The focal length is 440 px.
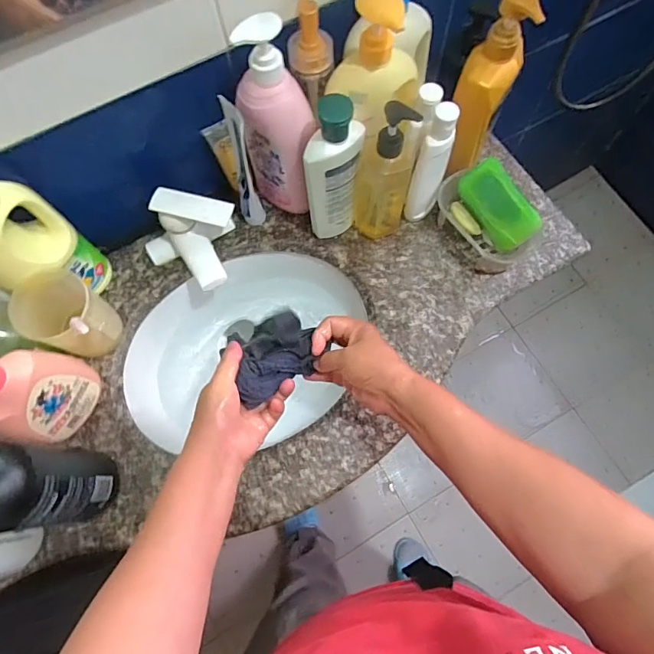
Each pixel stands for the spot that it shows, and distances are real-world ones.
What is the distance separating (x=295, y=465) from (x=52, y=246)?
39.6cm

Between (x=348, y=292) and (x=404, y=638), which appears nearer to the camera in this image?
(x=404, y=638)

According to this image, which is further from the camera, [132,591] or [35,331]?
[35,331]

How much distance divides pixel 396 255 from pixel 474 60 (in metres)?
0.252

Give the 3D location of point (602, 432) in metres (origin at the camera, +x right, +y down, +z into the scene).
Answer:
(0.807, 0.308, 1.295)

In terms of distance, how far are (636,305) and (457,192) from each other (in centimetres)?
103.8

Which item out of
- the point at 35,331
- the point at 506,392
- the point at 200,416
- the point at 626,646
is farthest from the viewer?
the point at 506,392

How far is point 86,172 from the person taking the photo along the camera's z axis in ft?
1.911

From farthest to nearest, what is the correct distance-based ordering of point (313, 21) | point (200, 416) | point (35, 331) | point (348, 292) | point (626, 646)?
point (348, 292), point (35, 331), point (313, 21), point (200, 416), point (626, 646)

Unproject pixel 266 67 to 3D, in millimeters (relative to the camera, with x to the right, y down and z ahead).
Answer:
(-64, -273, 465)

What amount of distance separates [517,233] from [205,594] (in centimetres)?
53.6

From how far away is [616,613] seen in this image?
28.3cm

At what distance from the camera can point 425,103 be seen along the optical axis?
501 mm

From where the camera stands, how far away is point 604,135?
1.317 meters

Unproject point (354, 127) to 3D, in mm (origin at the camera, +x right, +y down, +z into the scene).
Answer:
(31, -223, 494)

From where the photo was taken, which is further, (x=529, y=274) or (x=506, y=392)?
(x=506, y=392)

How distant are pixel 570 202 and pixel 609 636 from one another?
4.765ft

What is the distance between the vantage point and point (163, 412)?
685 mm

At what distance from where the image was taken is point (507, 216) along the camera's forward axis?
0.585 metres

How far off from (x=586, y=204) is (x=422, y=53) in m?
1.148

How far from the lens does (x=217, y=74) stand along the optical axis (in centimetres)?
51.8

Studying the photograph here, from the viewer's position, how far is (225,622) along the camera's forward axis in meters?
1.074

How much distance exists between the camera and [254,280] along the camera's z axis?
73.8cm
